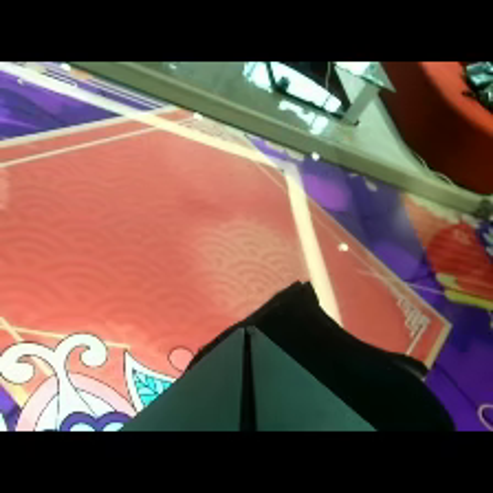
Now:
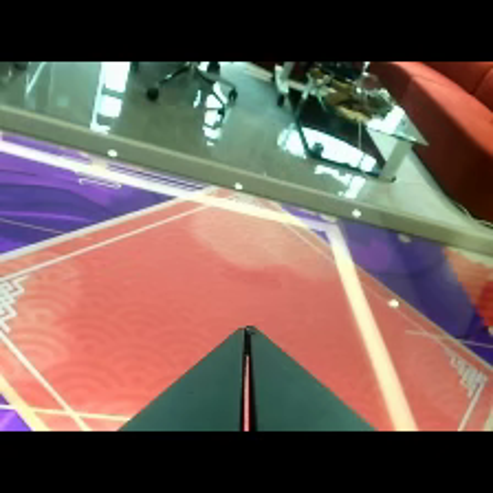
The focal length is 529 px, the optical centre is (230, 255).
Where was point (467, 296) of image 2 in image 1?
[418, 241]
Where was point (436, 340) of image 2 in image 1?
[385, 281]
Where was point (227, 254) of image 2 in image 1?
[183, 177]
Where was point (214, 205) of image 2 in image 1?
[173, 126]
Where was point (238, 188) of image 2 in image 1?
[200, 110]
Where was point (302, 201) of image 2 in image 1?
[265, 131]
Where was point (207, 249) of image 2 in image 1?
[163, 171]
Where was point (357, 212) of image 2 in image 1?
[319, 148]
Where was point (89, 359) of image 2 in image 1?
[29, 273]
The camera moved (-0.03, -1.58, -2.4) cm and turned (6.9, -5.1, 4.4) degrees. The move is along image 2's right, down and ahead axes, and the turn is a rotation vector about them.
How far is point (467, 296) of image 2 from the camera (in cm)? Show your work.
Match in image 1: (418, 241)
Lens distortion: small
Without the rotation = (418, 241) rotated by (-6.9, 5.1, -4.4) degrees = (474, 289)
Disparity in x = 474 − 467 = 7 px, too small to triangulate
Depth by eye ≈ 100.1 cm
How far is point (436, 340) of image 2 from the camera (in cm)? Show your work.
Match in image 1: (385, 281)
Lens distortion: small
Without the rotation = (385, 281) rotated by (-6.9, 5.1, -4.4) degrees = (444, 333)
Disparity in x = 444 − 436 = 8 px, too small to triangulate
Depth by eye ≈ 86.5 cm
